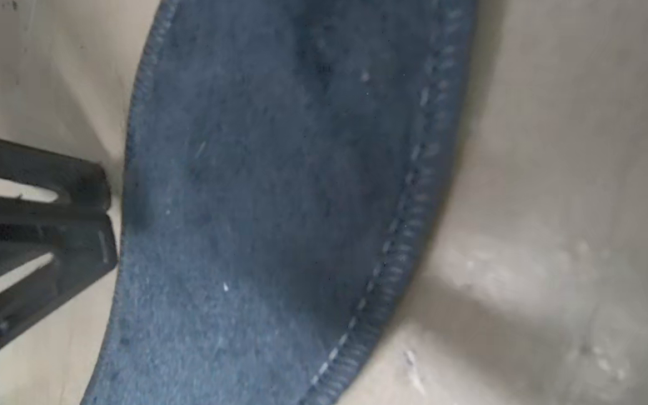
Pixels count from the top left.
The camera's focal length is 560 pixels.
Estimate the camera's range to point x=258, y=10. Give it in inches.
4.4 inches
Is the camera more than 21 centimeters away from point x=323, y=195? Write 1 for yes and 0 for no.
0
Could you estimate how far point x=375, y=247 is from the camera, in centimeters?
10.9 centimeters
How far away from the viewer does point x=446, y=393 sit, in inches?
4.3 inches
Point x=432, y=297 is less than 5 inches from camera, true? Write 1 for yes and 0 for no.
1
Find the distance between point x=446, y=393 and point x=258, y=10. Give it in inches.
3.0 inches
